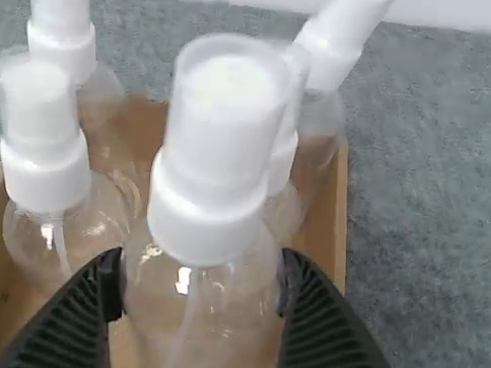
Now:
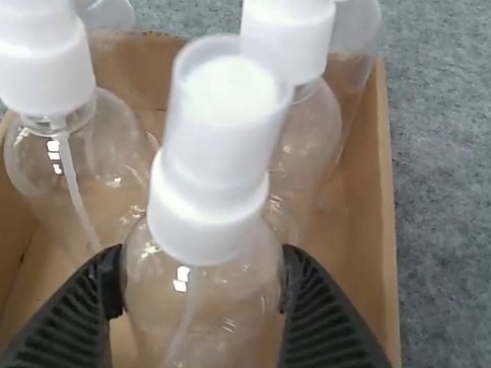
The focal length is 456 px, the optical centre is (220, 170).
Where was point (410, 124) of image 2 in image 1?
[370, 188]
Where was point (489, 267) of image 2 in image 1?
[428, 326]
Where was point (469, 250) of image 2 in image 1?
[413, 309]
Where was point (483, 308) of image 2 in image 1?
[420, 364]
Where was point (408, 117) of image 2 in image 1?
[368, 181]
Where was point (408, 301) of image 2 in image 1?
hidden
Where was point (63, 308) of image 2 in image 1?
on the gripper
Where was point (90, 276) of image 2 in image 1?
on the gripper
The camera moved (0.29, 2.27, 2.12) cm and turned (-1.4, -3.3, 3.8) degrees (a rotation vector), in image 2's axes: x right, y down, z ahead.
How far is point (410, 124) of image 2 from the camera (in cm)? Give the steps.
Match in image 1: (370, 188)
Lens distortion: small
Without the rotation = (370, 188) rotated by (1.4, 3.3, -3.8) degrees = (400, 166)
Shift in y = 166 − 124 = 42 px
Pixels from centre = 166 − 170 = -4 px
Depth = (focal length × move down − pixels from centre × move ahead) ÷ shift = (456 × 2.27 − (-4) × 2.12) ÷ 42 = (1035.12 − (-8.48)) ÷ 42 = 1043.6 ÷ 42 = 24.8 cm
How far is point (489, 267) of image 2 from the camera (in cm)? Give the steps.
Match in image 1: (428, 326)
Lens distortion: small
Without the rotation = (428, 326) rotated by (1.4, 3.3, -3.8) degrees = (469, 303)
Shift in y = 303 − 267 = 36 px
Pixels from centre = 303 − 170 = 133 px
Depth = (focal length × move down − pixels from centre × move ahead) ÷ shift = (456 × 2.27 − 133 × 2.12) ÷ 36 = (1035.12 − 281.96) ÷ 36 = 753.16 ÷ 36 = 20.9 cm
